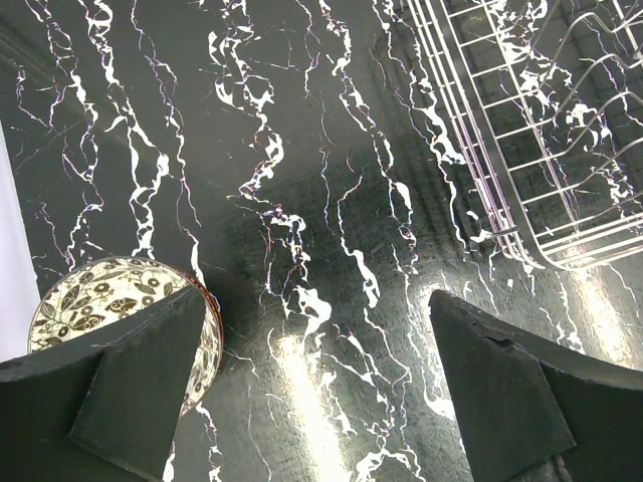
<question>Hey, can you tell me whether the gripper is to the left of the brown-patterned bowl at <108, 288>?
A) Yes
B) No</question>
<answer>B</answer>
<question>To drag the brown-patterned bowl at <108, 288> across to the dish rack at <537, 80>, does it go up or down in the image?
A) down
B) up</question>
<answer>B</answer>
<question>Given the brown-patterned bowl at <108, 288>, is the dish rack at <537, 80> left or right of it in the image?
A) right
B) left</question>
<answer>A</answer>
